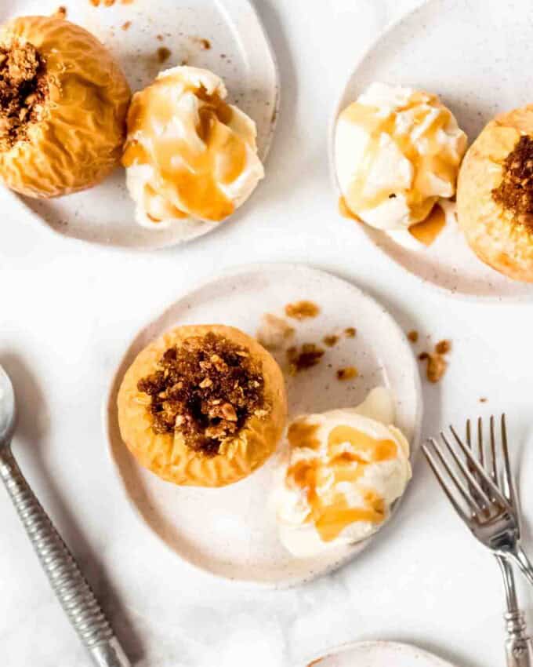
**Question:** Give me the range from the camera to the crumble filling at (204,391). [centimetres] Number only.
**Answer:** 66.6

**Question:** From the camera, how far is the point at (337,509) in centimetres? Number only.
**Answer:** 69.3

**Question:** Along the viewing direction, how far away is the point at (260,512) in centimetres? Number only.
**Answer:** 72.7

**Question:** So how far is the speckled white plate at (244,504) from the vanilla ice cream scoop at (340,475) in centimetres? Number only.
**Answer:** 5.9

**Question:** Find the depth of the speckled white plate at (244,504). [centimetres] Number only.
**Answer:** 72.7

**Question:** please estimate depth for the fork tine at (507,465)
[centimetres] Number only.
**Answer:** 70.8

**Question:** Please give distance of the fork tine at (507,465) from the caramel sauce drizzle at (182,154). [centimetres] Number only.
**Answer:** 21.3

**Question:** Estimate the real-world distance between the point at (260,512) and the crumble filling at (204,391). [centimetres] Number only.
**Answer:** 9.0

